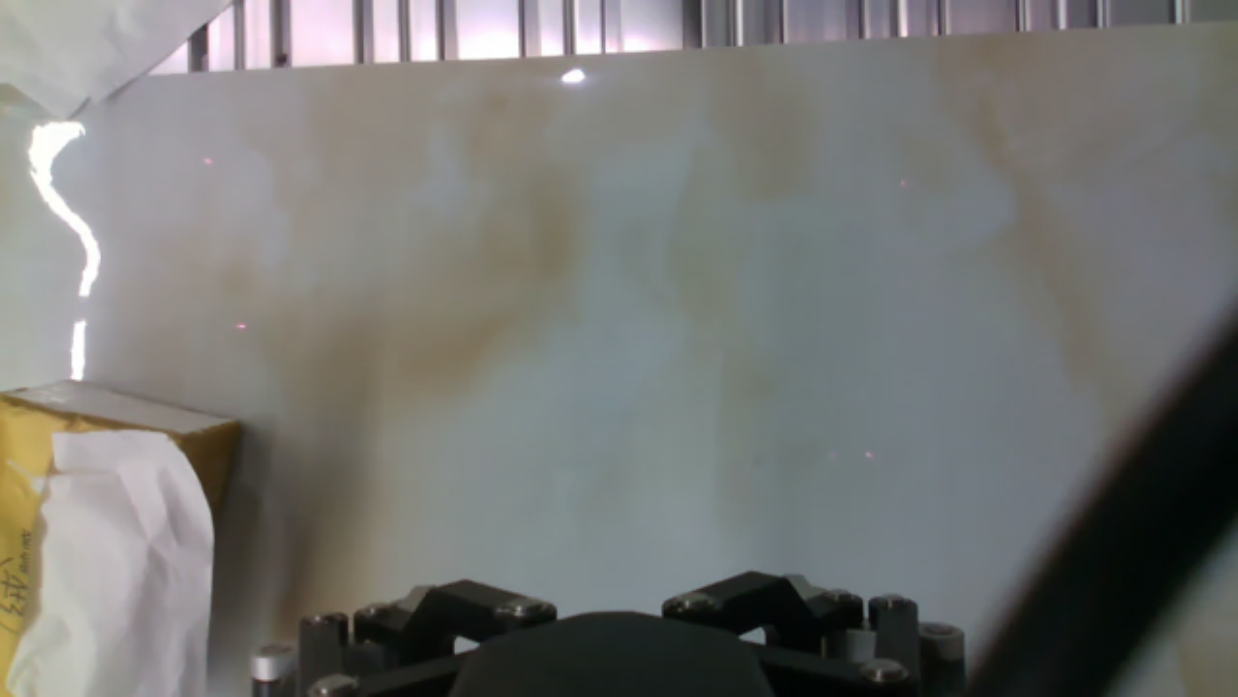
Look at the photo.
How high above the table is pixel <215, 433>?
2.7 cm
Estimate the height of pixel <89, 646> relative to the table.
5.9 cm
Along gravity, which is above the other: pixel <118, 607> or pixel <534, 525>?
Pixel <118, 607>
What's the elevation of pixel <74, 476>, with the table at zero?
6.2 cm
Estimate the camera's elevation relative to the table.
42.4 cm
